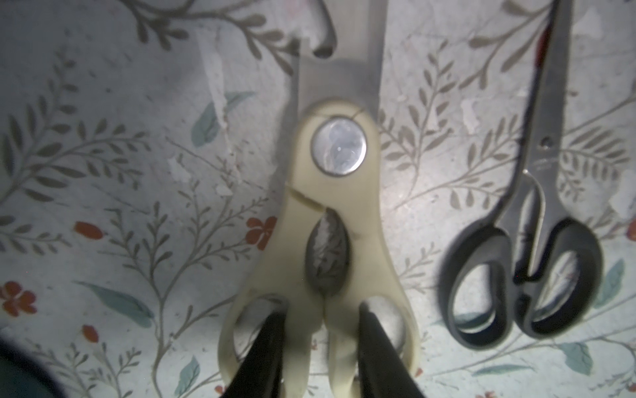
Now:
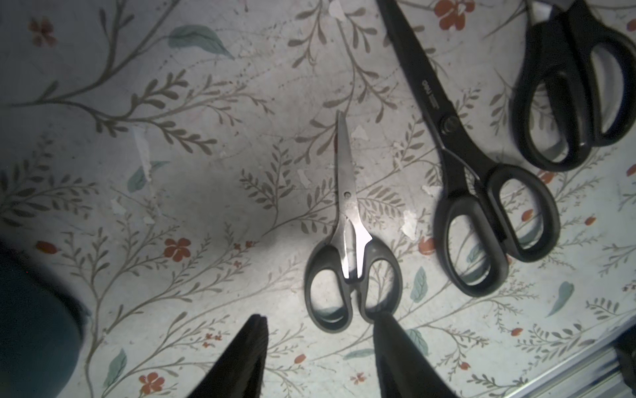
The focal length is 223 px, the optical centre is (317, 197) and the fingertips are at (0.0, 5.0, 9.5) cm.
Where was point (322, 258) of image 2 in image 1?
[483, 247]
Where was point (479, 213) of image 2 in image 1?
out of view
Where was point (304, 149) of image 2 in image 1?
[480, 61]
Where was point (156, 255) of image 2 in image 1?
[235, 241]
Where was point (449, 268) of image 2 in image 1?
out of view
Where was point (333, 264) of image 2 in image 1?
[500, 257]
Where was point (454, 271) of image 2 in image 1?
out of view
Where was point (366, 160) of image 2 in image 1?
[586, 79]
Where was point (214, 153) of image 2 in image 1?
[327, 73]
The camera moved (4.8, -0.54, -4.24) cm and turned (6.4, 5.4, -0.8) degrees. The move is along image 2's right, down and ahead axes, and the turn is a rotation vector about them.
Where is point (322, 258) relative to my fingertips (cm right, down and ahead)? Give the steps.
Same point in image 1: (483, 247)
Lens distortion: small
Without the rotation = (483, 247) rotated by (-6.4, -5.4, 0.8) degrees = (456, 272)
Parallax in x = 456 - 322 = 134 px
Pixels from centre = 456 - 317 = 139 px
Depth = (focal length * move right - pixels from centre * move ahead) / parallax = (223 * 4.8 - 139 * (-4.24)) / 134 = (1070.4 - (-589.36)) / 134 = 1659.76 / 134 = 12.4 cm
Right of the camera ≈ 0.3 cm
Down from the camera ≈ 3.2 cm
From the fingertips = (right, down, depth) - fingertips = (0.3, 3.2, 12.4) - (0.0, 5.0, 9.5) = (0.3, -1.8, 2.9) cm
Is that point where the fingertips would close? no
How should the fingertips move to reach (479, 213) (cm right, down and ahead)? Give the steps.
Same point in image 1: out of view, so can't triangulate
Estimated depth ≈ 12.3 cm
Right of the camera = (x - centre x) * depth / focal length = (479 - 317) * 12.3 / 223 = 8.9 cm
Down from the camera = (y - centre y) * depth / focal length = (213 - 197) * 12.3 / 223 = 0.9 cm
From the fingertips = (right, down, depth) - fingertips = (8.9, 0.9, 12.3) - (0.0, 5.0, 9.5) = (8.9, -4.1, 2.8) cm
Is that point where the fingertips would close? no
